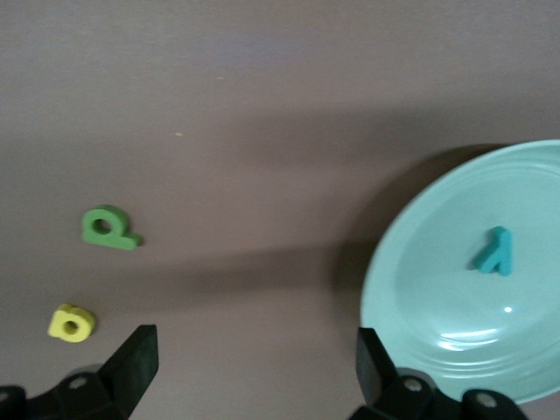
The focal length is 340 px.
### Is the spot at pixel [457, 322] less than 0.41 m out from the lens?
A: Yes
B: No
A

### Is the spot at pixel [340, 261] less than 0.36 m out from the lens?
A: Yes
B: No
A

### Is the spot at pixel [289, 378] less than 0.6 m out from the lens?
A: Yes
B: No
A

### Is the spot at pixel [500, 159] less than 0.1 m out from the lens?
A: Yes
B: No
B

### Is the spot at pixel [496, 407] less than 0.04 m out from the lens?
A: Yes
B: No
B

